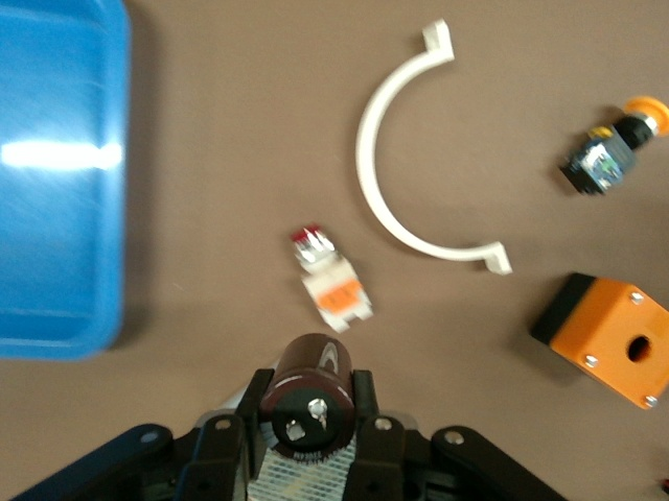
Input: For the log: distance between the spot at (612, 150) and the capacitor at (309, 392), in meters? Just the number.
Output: 0.320
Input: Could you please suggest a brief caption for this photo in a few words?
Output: Gripper holding a part above scattered components
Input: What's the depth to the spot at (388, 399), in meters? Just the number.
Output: 0.352
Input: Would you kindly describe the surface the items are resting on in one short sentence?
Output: The items are resting on a plain brown surface.
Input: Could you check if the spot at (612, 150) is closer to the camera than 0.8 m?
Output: yes
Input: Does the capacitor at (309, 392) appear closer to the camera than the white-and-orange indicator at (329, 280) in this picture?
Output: yes
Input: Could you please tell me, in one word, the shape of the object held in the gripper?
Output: Cylindrical
